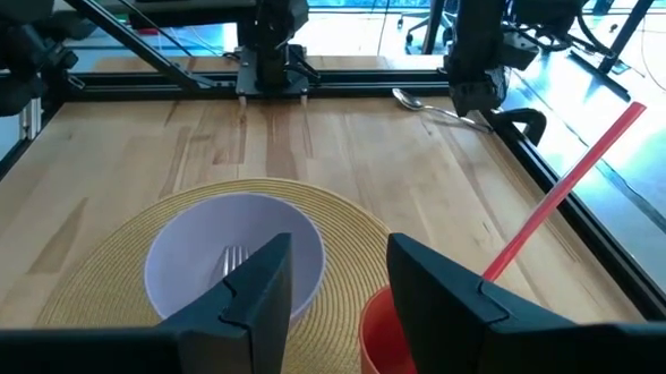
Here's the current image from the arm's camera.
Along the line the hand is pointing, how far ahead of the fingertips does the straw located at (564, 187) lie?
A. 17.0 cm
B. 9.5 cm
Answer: B.
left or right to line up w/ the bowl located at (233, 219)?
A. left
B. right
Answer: A.
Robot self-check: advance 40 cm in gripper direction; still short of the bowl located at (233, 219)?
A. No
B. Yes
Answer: A.
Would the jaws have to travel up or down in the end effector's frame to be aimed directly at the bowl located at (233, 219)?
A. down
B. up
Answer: A.
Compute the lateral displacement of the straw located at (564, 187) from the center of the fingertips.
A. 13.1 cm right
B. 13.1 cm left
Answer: A.
